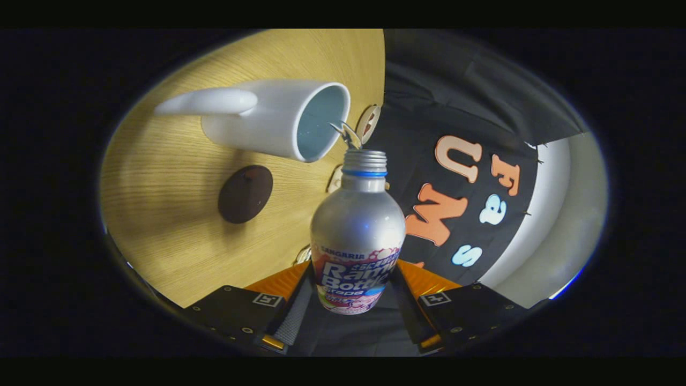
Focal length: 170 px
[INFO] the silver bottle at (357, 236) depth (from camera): 96 mm
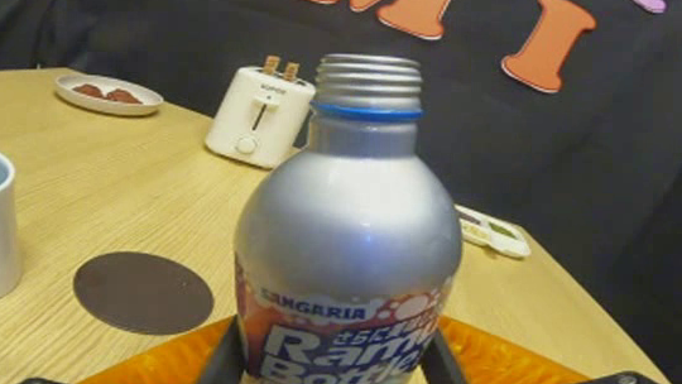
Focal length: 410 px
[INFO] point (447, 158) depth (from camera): 842 mm
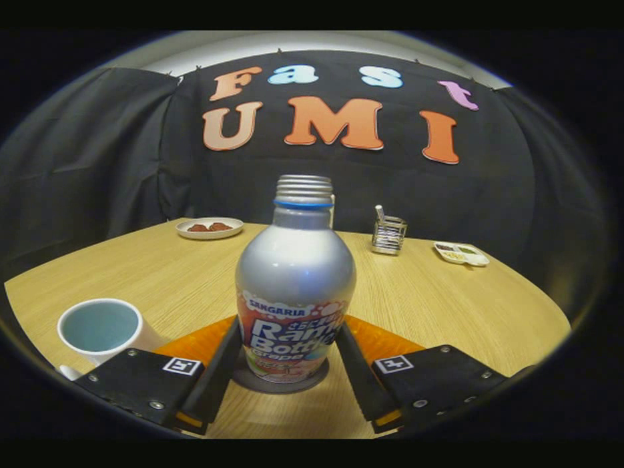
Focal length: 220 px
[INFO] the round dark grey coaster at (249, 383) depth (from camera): 134 mm
